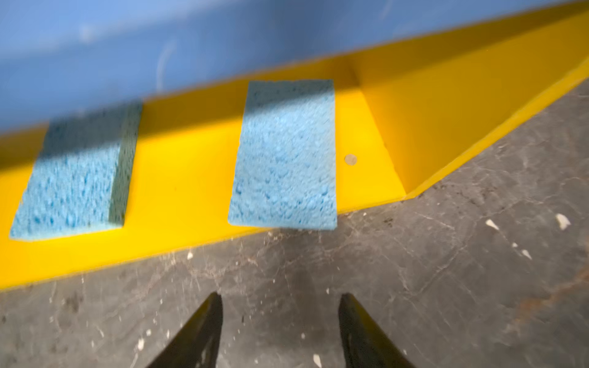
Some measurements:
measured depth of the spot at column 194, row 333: 68 mm
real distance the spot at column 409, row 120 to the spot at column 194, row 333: 154 mm
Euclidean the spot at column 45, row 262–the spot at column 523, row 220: 353 mm
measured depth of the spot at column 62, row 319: 150 mm
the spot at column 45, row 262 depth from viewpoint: 154 mm
